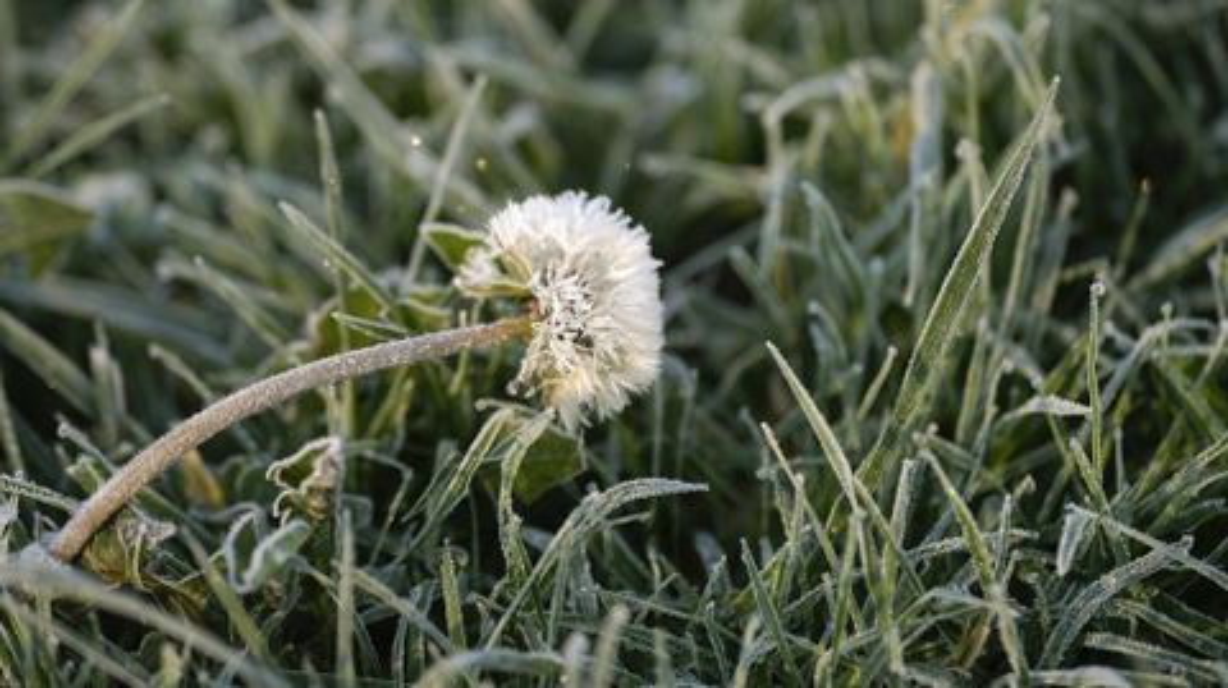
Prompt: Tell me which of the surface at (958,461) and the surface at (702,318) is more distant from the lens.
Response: surface at (702,318)

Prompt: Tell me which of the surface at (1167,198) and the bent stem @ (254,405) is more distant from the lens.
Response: surface at (1167,198)

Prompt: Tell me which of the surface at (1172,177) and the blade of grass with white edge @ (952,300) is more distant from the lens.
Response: surface at (1172,177)

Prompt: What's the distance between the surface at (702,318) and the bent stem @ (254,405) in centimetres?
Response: 12.7

